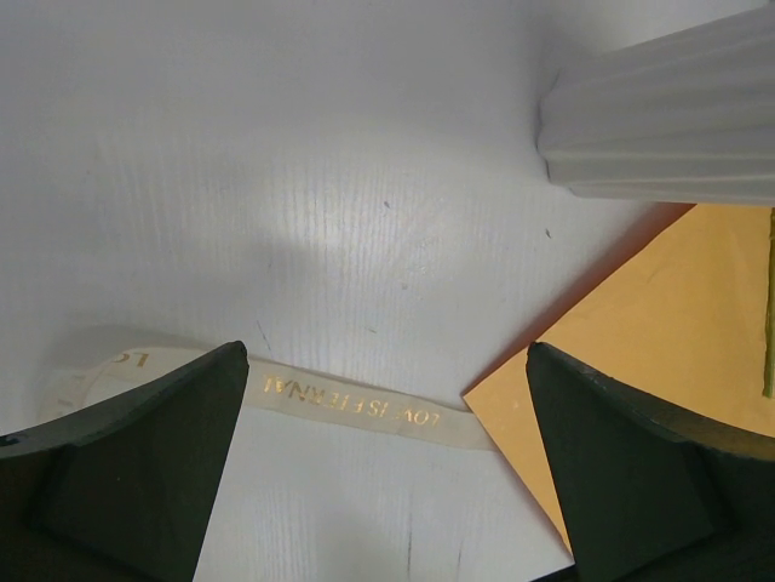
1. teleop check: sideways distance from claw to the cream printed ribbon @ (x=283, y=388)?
Left 5.2 centimeters.
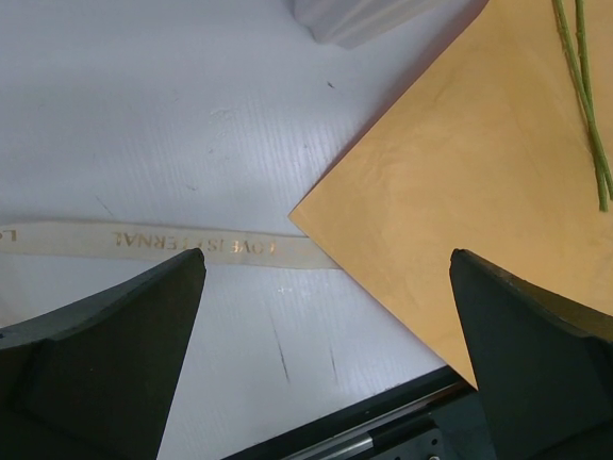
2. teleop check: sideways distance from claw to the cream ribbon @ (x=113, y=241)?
Left 14.4 centimeters.
